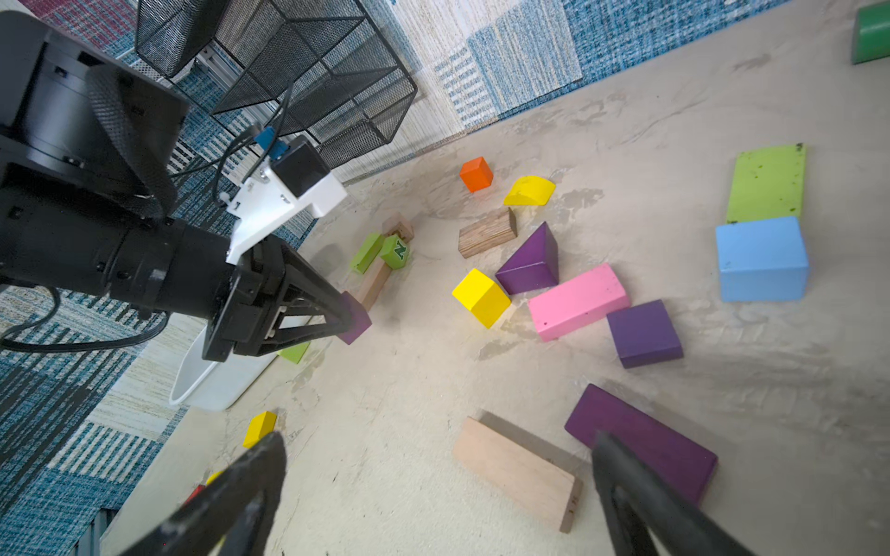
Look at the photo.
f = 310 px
What would the coordinates of the purple square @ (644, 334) be in the camera's reference frame (x right, y down, z forward), in centimeters?

11.6, 3.1, 17.7

